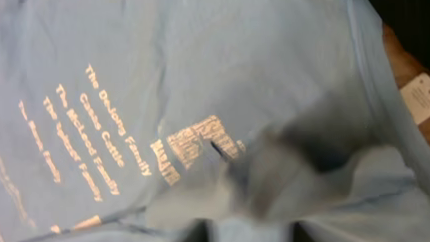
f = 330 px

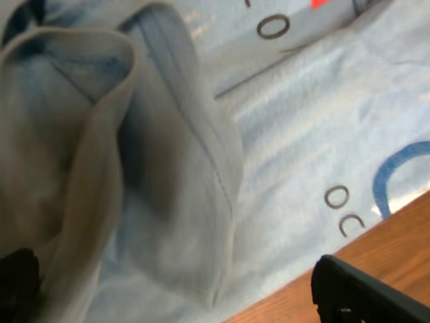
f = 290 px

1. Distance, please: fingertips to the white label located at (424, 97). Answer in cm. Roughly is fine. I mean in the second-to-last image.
18 centimetres away.
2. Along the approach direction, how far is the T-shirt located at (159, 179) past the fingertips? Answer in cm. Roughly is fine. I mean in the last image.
Roughly 3 centimetres ahead of the tips.
